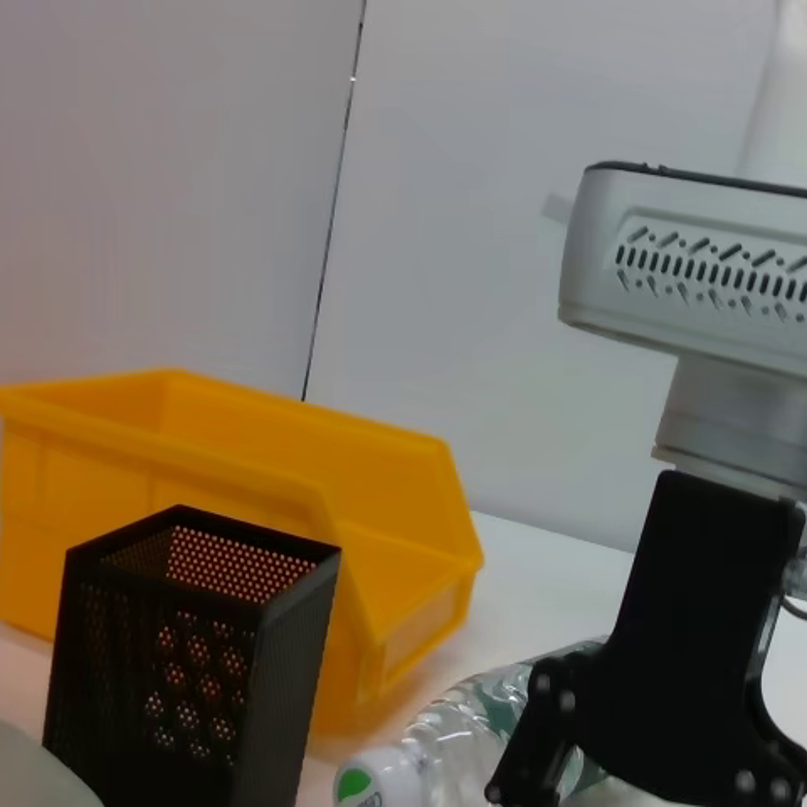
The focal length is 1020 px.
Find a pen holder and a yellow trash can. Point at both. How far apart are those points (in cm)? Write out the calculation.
Pen holder: at (194, 617), depth: about 33.3 cm
Yellow trash can: at (103, 453), depth: about 47.1 cm
Offset across the image: about 9.5 cm
Depth offset = 47.1 - 33.3 = 13.8 cm
Straight-line distance = sqrt(offset across the image^2 + depth offset^2) = sqrt(9.5^2 + 13.8^2) = 16.8 cm
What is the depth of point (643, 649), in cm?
29.1
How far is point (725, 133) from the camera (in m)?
0.800
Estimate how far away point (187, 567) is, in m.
0.409
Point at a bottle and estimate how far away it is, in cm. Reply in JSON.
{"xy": [444, 760], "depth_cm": 38.9}
